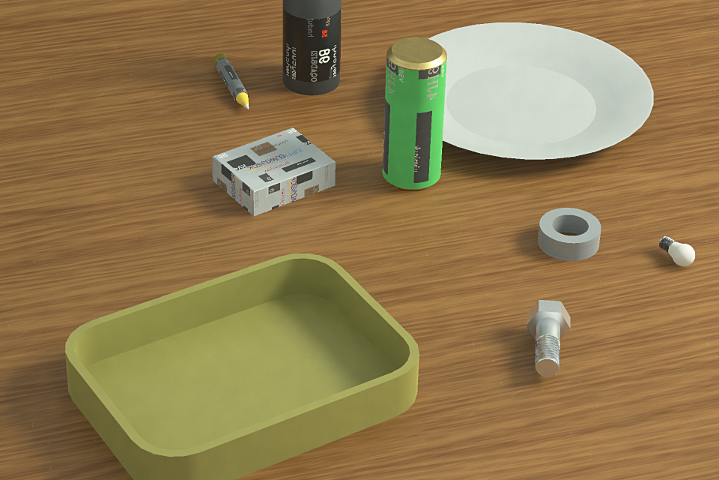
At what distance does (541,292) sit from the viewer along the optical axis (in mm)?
1734

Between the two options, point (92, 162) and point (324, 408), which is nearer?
point (324, 408)

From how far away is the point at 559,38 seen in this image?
204.6cm

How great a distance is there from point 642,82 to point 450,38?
0.652ft

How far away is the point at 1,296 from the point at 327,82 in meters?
0.429

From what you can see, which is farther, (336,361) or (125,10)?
(125,10)

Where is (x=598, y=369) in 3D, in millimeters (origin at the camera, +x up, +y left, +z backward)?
(-104, -193, -1651)

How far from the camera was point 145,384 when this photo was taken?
1618 mm

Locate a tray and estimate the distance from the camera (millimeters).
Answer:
[241, 370], 1634 millimeters

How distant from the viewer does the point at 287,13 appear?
194.4 centimetres

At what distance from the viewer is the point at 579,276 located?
5.752 feet

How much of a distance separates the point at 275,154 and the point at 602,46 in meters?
0.382

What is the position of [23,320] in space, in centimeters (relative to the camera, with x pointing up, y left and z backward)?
(-6.6, 27.7, -168.6)

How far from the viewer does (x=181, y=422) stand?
5.189 feet

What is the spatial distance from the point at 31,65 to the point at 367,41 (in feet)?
1.105

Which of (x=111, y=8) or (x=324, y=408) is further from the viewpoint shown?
(x=111, y=8)

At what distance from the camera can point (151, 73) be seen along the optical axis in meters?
2.009

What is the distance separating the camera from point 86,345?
5.319 ft
